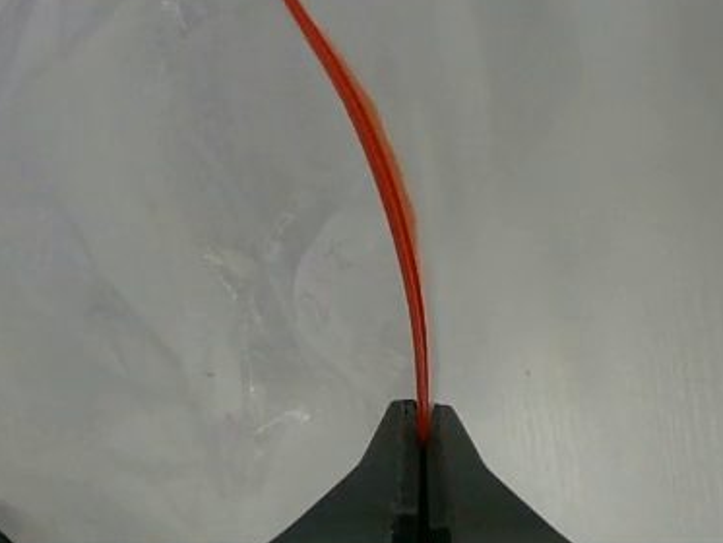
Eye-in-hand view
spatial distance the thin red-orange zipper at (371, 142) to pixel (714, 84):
132 mm
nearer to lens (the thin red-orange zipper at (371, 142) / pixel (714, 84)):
Pixel (714, 84)
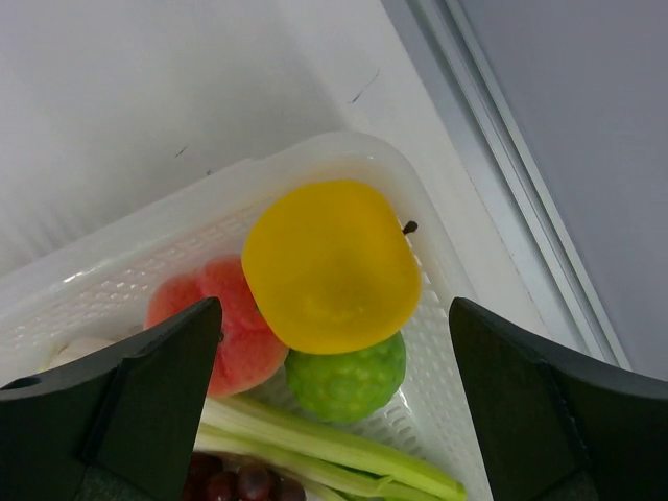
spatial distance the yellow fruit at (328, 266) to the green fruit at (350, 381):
80 mm
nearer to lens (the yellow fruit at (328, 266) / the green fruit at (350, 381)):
The yellow fruit
